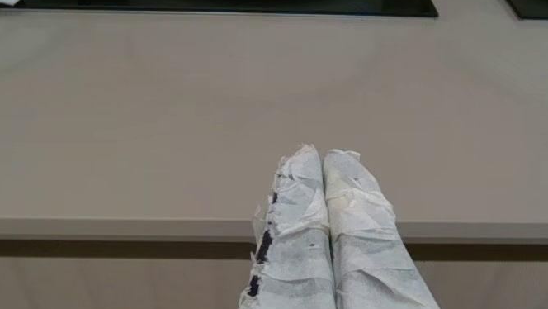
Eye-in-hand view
How far is the spot at (225,221) from the spot at (24,229) (cm)? No need to be exact. Just the number. 12
distance camera the spot at (327,140)
(in cm) No need to be exact. Just the number. 38
Estimate how far from the lens the spot at (186,203) is. (in cm) No need to be exact. Just the number. 33
Depth to the spot at (225,221), please. (in cm) No need to be exact. Just the number. 33
More than 53 cm between the camera and the spot at (24,229)? No
